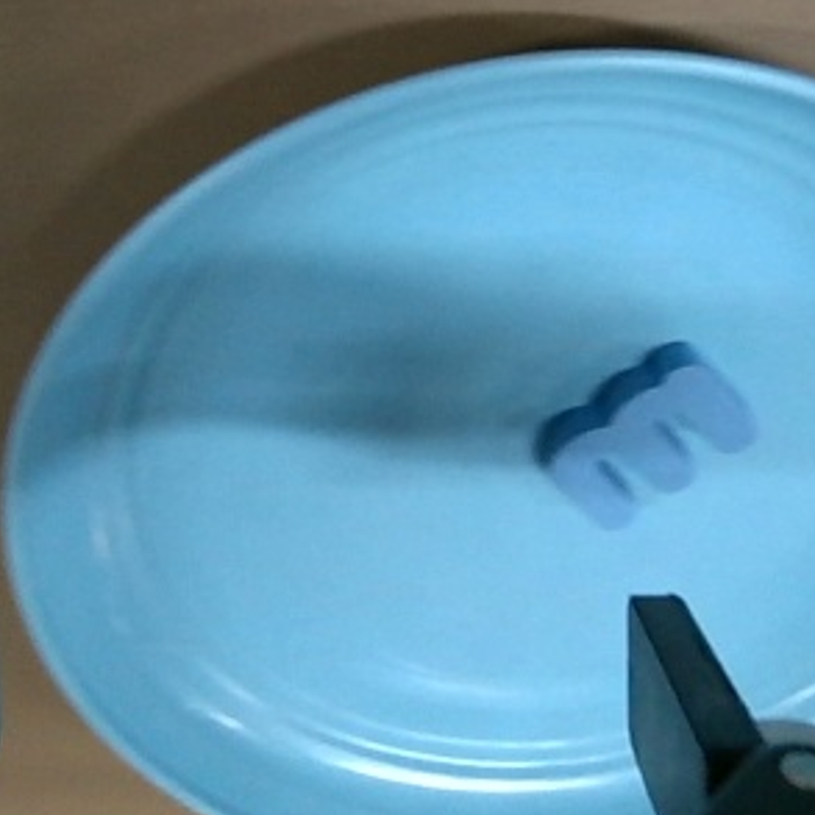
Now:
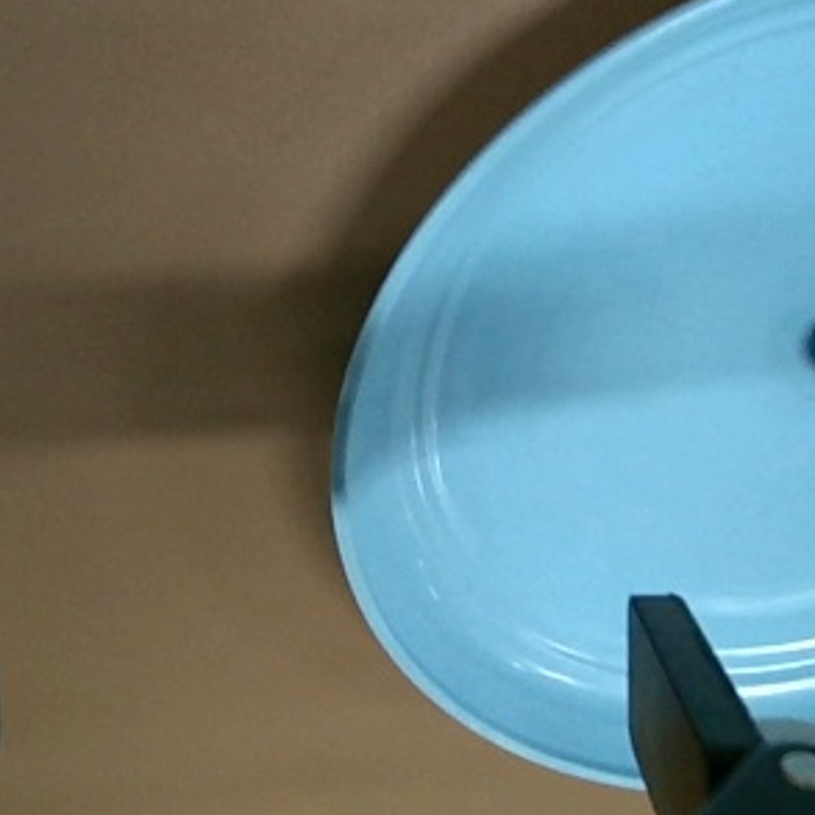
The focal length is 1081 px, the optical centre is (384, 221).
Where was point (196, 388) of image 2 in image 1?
out of view
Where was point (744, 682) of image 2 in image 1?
[436, 766]
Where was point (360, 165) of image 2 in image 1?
[79, 174]
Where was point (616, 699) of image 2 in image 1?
[299, 759]
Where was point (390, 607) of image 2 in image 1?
[56, 626]
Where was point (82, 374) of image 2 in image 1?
out of view
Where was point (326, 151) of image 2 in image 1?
[46, 154]
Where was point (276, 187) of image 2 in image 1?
out of view
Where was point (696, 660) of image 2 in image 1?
on the gripper
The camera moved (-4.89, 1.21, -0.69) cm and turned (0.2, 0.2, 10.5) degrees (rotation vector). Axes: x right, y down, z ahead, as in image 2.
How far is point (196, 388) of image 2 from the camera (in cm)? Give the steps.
In image 1: out of view, so can't triangulate
Estimated depth: about 21.0 cm
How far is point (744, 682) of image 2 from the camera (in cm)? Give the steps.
In image 1: (436, 766)
Lens distortion: small
Without the rotation = (436, 766) rotated by (-0.2, -0.2, -10.5) degrees = (531, 752)
Shift in x = 531 - 744 = -213 px
Pixels from centre = 531 - 384 = 147 px
Depth = (focal length * move right - pixels from centre * move ahead) / shift = (1081 * (-4.89) - 147 * (-0.69)) / (-213) = (-5286.09 - (-101.43)) / (-213) = -5184.66 / (-213) = 24.3 cm
